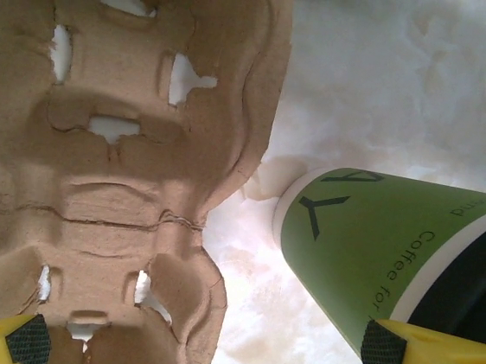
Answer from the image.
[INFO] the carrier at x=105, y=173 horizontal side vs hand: left
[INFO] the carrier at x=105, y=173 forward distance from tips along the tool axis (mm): 42
